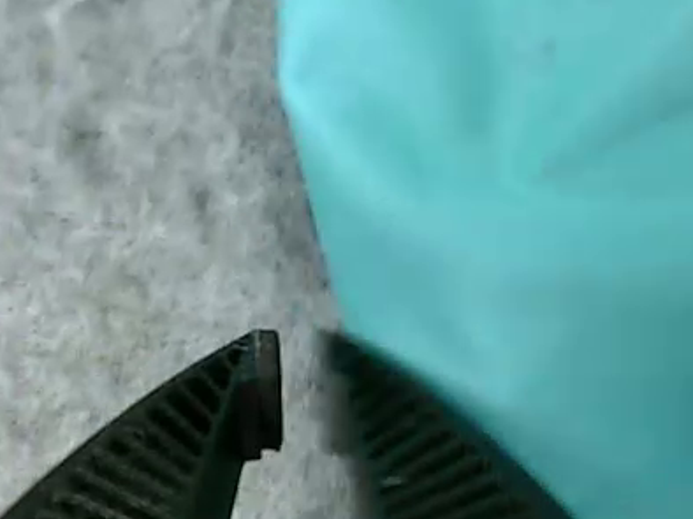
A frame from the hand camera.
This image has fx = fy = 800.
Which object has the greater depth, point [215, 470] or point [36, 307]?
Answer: Point [36, 307]
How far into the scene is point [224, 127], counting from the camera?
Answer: Roughly 136 millimeters
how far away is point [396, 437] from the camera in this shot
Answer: Roughly 107 millimeters
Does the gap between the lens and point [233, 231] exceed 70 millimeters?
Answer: Yes
